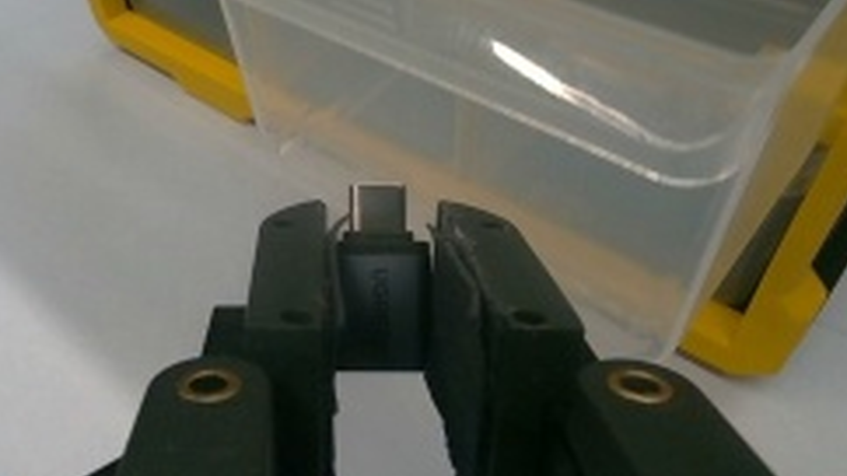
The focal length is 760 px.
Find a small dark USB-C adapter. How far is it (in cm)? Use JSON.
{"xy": [379, 253], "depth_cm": 10.7}
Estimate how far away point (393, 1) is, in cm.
12.0
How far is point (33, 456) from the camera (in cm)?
28.7
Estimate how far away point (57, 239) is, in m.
0.36
